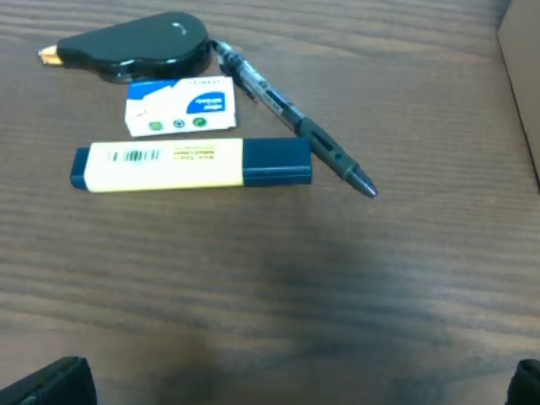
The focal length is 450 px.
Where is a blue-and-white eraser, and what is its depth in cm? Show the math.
Location: (175, 106)
Endpoints: (127, 109), (234, 102)
Apparent span = √((234 - 127)² + (109 - 102)²) = 107 px
Actual span ≈ 5.5 cm
Depth = focal length × actual span / apparent span = 450 × 5.5 / 107 = 23.1 cm
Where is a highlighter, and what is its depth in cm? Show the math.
Location: (157, 165)
Endpoints: (72, 168), (310, 159)
Apparent span = √((310 - 72)² + (168 - 159)²) = 238 px
Actual span ≈ 11.4 cm
Depth = focal length × actual span / apparent span = 450 × 11.4 / 238 = 21.6 cm
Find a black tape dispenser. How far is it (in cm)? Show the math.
Location: (153, 47)
Endpoints: (39, 56), (209, 42)
Apparent span = √((209 - 39)² + (56 - 42)²) = 171 px
Actual span ≈ 10.1 cm
Depth = focal length × actual span / apparent span = 450 × 10.1 / 171 = 26.6 cm
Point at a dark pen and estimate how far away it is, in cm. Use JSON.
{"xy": [236, 68], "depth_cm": 26.0}
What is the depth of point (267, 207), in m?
0.222
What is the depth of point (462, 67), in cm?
27.9
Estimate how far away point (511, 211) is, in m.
0.225
